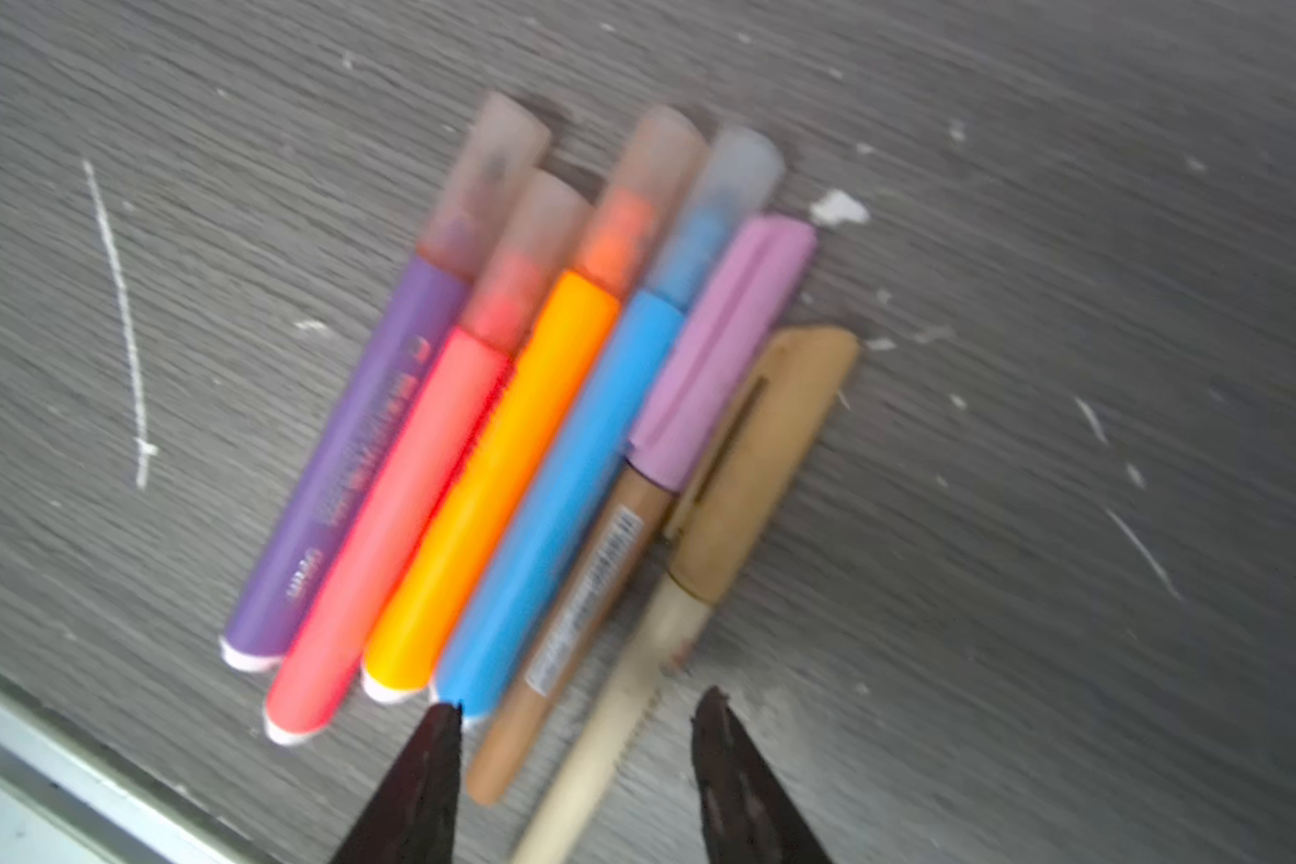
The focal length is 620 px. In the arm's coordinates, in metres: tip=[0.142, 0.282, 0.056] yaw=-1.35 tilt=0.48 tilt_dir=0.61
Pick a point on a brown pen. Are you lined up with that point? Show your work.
Brown pen: pixel (578, 587)
Spot straight below the gripper: (619, 614)
Error right in the image ≈ -0.007 m
Error up in the image ≈ 0.009 m
Image right, in the arm's axes = (cos(yaw), sin(yaw)) = (cos(-1.35), sin(-1.35)) = (0.219, -0.976)
Image up, in the arm's axes = (-sin(yaw), cos(yaw)) = (0.976, 0.219)
Move = error right × image right + error up × image up = -0.007 × (0.219, -0.976) + 0.009 × (0.976, 0.219) = (0.007, 0.009) m
Goal = tip + move = (0.142, 0.282) + (0.007, 0.009) = (0.149, 0.291) m
Length of the move = √(0.007² + 0.009²) = 0.011 m
Lined up (within 0.02 m)? 0.011 < 0.02, so yes
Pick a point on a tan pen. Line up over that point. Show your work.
Tan pen: pixel (622, 693)
Spot straight below the gripper: (619, 614)
Error right in the image ≈ 0.001 m
Error up in the image ≈ -0.012 m
Image right, in the arm's axes = (cos(yaw), sin(yaw)) = (cos(-1.35), sin(-1.35)) = (0.219, -0.976)
Image up, in the arm's axes = (-sin(yaw), cos(yaw)) = (0.976, 0.219)
Move = error right × image right + error up × image up = 0.001 × (0.219, -0.976) + (-0.012) × (0.976, 0.219) = (-0.011, -0.004) m
Goal = tip + move = (0.142, 0.282) + (-0.011, -0.004) = (0.131, 0.278) m
Length of the move = √((-0.011)² + (-0.004)²) = 0.012 m
Lined up before the move (within 0.02 m)? 0.012 < 0.02, so yes
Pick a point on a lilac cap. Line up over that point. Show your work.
Lilac cap: pixel (723, 348)
Spot straight below the gripper: (619, 614)
Error right in the image ≈ 0.023 m
Error up in the image ≈ 0.055 m
Image right, in the arm's axes = (cos(yaw), sin(yaw)) = (cos(-1.35), sin(-1.35)) = (0.219, -0.976)
Image up, in the arm's axes = (-sin(yaw), cos(yaw)) = (0.976, 0.219)
Move = error right × image right + error up × image up = 0.023 × (0.219, -0.976) + 0.055 × (0.976, 0.219) = (0.059, -0.010) m
Goal = tip + move = (0.142, 0.282) + (0.059, -0.010) = (0.201, 0.272) m
Length of the move = √(0.059² + (-0.010)²) = 0.060 m
Lined up before the move (within 0.02 m)? 0.060 ≥ 0.02, so no
